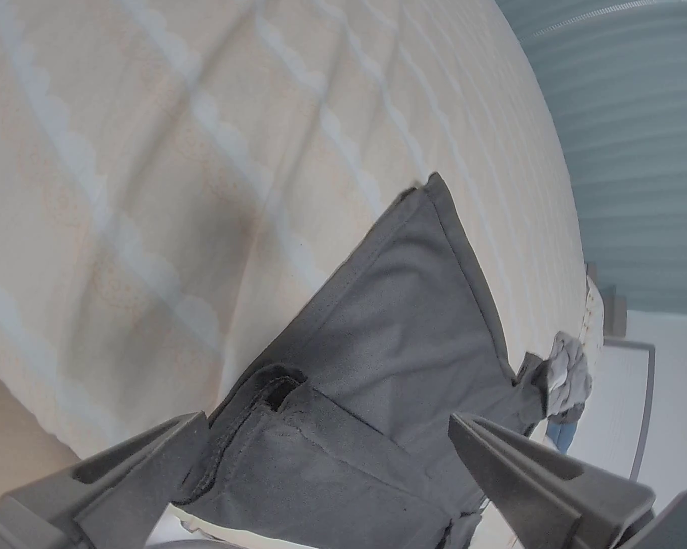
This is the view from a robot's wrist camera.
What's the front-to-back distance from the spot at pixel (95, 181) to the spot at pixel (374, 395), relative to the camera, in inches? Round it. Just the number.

4

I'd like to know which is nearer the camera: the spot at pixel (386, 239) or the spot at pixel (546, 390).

spot at pixel (386, 239)

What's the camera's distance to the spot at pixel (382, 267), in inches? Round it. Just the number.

8

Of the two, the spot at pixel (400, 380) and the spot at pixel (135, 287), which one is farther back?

spot at pixel (400, 380)

